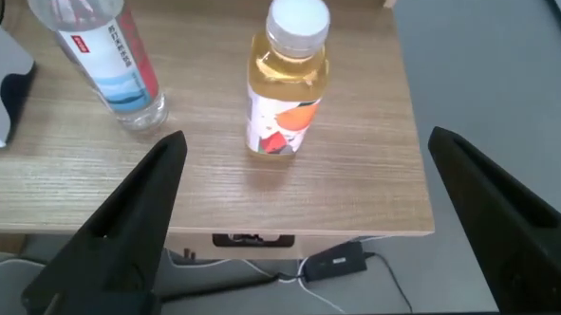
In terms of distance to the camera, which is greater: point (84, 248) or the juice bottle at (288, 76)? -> juice bottle at (288, 76)
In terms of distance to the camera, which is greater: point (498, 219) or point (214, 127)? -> point (214, 127)
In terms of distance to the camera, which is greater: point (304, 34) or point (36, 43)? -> point (36, 43)
